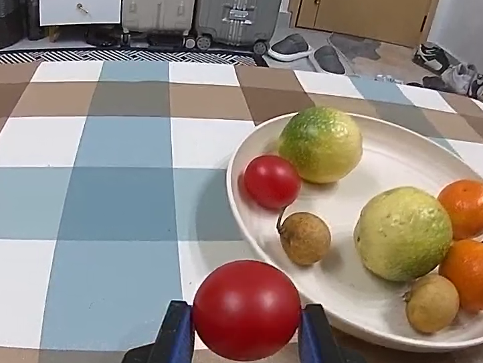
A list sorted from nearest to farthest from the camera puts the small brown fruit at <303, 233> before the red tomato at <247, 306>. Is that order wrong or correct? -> wrong
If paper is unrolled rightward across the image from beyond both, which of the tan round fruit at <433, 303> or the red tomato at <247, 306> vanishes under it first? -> the red tomato
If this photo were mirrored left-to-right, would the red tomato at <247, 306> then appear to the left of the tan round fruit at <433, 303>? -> no
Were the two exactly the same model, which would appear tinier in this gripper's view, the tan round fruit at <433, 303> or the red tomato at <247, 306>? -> the tan round fruit
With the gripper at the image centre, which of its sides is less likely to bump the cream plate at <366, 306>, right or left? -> left
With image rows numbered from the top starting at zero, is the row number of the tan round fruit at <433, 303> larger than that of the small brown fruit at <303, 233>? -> yes
